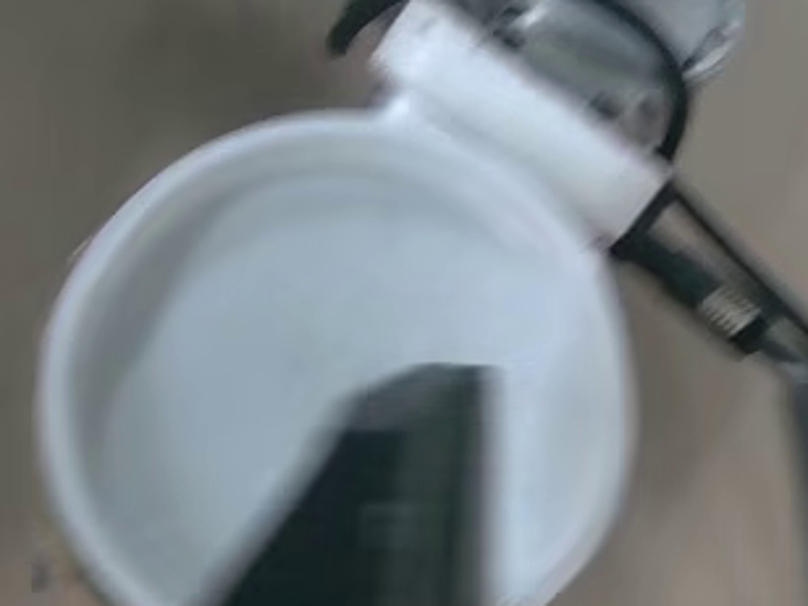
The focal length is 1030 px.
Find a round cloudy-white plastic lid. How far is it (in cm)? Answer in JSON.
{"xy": [310, 258], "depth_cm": 12.1}
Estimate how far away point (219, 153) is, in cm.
11.6
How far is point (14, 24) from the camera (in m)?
0.260
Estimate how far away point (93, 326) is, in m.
0.115
